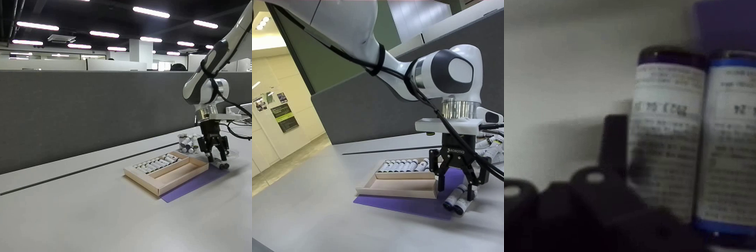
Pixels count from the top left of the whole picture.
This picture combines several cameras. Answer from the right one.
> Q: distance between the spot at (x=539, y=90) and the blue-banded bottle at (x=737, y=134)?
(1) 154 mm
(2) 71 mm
(2) 71 mm
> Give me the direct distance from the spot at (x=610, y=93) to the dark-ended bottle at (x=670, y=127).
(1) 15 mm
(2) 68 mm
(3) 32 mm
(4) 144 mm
(3) 32 mm
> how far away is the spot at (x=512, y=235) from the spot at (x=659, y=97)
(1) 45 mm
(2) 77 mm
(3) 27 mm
(2) 77 mm
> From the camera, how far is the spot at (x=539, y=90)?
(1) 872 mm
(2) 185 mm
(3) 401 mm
(2) 185 mm
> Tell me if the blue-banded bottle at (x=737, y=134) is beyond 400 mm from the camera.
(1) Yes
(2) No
(2) No
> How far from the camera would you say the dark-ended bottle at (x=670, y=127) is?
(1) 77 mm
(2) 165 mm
(2) 165 mm
